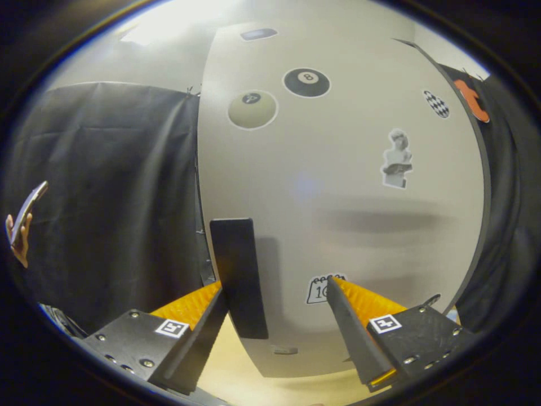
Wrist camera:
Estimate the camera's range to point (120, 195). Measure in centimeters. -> Roughly 48.0 cm.
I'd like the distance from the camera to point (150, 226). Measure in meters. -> It's roughly 0.567 m from the lens.
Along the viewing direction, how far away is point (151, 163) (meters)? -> About 0.603 m from the camera.
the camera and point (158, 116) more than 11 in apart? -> Yes.
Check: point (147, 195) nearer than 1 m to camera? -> Yes.
